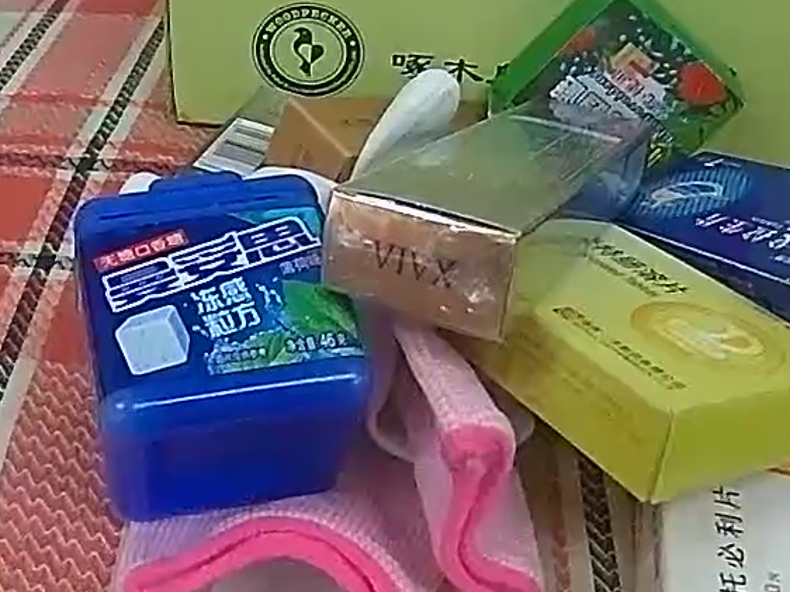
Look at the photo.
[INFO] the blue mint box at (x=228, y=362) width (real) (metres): 0.05
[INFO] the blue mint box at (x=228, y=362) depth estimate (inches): 8
